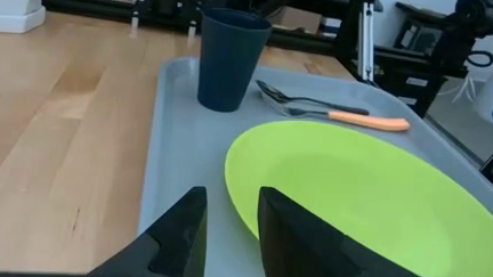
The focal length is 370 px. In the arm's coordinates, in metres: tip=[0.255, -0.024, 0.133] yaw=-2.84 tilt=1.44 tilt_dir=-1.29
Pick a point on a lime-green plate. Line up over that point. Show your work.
Lime-green plate: pixel (382, 196)
Where the gripper would land: below the picture
Offset right in the picture ≈ 0.198 m
Offset up in the picture ≈ 0.210 m
Picture right, in the arm's axes = (cos(yaw), sin(yaw)) = (cos(-2.84), sin(-2.84)) = (-0.955, -0.297)
Picture up, in the arm's axes = (-sin(yaw), cos(yaw)) = (0.297, -0.955)
Move = offset right × picture right + offset up × picture up = 0.198 × (-0.955, -0.297) + 0.210 × (0.297, -0.955) = (-0.127, -0.259) m
New position = tip + move = (0.255, -0.024) + (-0.127, -0.259) = (0.128, -0.283) m
Distance to move = √((-0.127)² + (-0.259)²) = 0.288 m
Lined up to begin with (within 0.02 m)? 0.288 ≥ 0.02, so no
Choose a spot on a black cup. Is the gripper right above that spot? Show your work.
Black cup: pixel (235, 31)
Where the gripper would land: below the picture
Offset right in the picture ≈ 0.031 m
Offset up in the picture ≈ 0.323 m
Picture right, in the arm's axes = (cos(yaw), sin(yaw)) = (cos(-2.84), sin(-2.84)) = (-0.955, -0.297)
Picture up, in the arm's axes = (-sin(yaw), cos(yaw)) = (0.297, -0.955)
Move = offset right × picture right + offset up × picture up = 0.031 × (-0.955, -0.297) + 0.323 × (0.297, -0.955) = (0.066, -0.318) m
New position = tip + move = (0.255, -0.024) + (0.066, -0.318) = (0.321, -0.342) m
Distance to move = √(0.066² + (-0.318)²) = 0.325 m
Lined up (within 0.02 m)? 0.325 ≥ 0.02, so no
